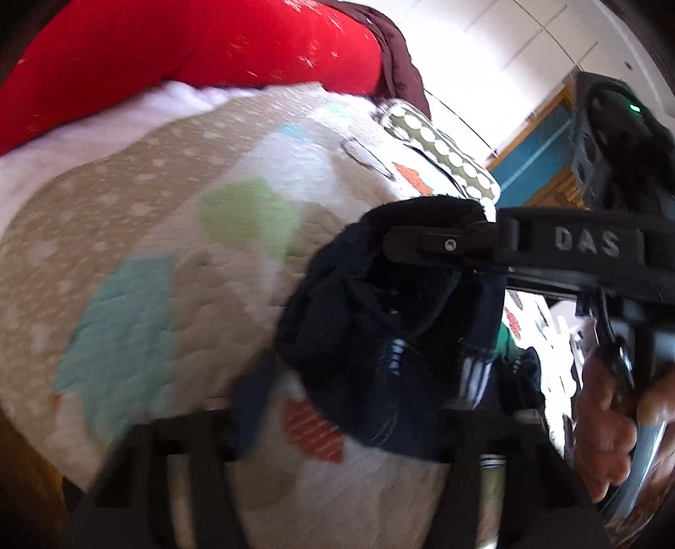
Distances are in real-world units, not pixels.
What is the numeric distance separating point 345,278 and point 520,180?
11.938ft

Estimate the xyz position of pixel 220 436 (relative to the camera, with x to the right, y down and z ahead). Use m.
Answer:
(-0.037, 0.049, 0.068)

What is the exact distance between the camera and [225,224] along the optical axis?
0.527 ft

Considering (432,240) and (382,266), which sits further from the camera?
(382,266)

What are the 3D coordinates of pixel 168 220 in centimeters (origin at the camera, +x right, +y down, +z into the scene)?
(-10.3, -3.9, 13.3)

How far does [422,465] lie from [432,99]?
2256mm

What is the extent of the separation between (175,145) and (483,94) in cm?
229.0

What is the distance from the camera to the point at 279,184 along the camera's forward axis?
217mm

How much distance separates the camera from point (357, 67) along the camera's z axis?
50.9 cm

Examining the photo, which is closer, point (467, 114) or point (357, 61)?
point (357, 61)

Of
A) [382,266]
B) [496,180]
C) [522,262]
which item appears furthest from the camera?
[496,180]

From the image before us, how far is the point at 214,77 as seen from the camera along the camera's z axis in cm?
25.1

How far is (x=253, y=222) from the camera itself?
0.580 feet

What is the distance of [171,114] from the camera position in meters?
0.192

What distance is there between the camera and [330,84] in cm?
52.0

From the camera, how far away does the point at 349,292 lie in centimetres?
12.2

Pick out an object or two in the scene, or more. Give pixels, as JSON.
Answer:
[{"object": "pants", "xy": [371, 321]}]

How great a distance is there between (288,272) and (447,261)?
104 millimetres
